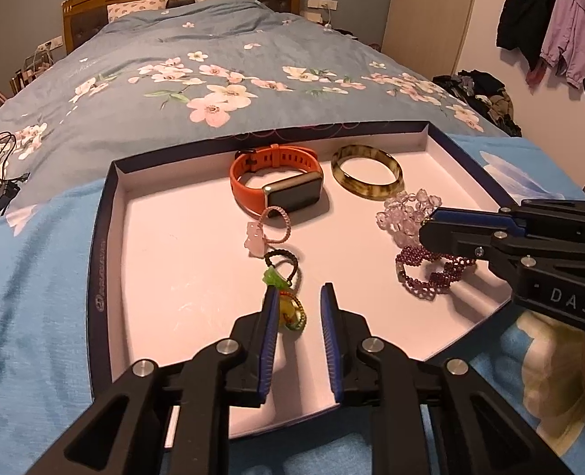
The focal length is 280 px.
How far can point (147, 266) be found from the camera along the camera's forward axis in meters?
0.154

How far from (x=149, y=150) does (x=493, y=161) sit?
458 mm

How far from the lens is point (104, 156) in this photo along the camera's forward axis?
0.314 m

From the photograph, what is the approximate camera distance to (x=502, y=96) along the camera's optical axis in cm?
110.4

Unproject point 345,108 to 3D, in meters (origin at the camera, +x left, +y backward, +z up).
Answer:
(-0.099, -0.479, 0.242)

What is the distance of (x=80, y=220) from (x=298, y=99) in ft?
1.406

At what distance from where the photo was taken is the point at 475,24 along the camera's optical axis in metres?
1.102

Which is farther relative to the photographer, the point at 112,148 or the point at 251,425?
the point at 112,148

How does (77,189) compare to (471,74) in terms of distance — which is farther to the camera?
(471,74)

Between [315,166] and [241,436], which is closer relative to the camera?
[241,436]

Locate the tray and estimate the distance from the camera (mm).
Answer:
(102, 247), 134 mm

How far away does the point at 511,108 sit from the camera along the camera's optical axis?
3.668 feet

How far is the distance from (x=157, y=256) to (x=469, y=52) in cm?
206.3

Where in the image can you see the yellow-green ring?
[292,314]

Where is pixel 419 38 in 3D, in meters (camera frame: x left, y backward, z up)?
(-0.998, -1.607, 1.548)

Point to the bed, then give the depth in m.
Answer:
[215, 65], 0.596 m

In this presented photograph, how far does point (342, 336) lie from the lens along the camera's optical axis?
8.8 cm

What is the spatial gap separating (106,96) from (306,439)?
58.8 centimetres

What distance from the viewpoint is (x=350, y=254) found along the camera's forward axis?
17.3cm

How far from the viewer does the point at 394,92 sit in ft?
2.032
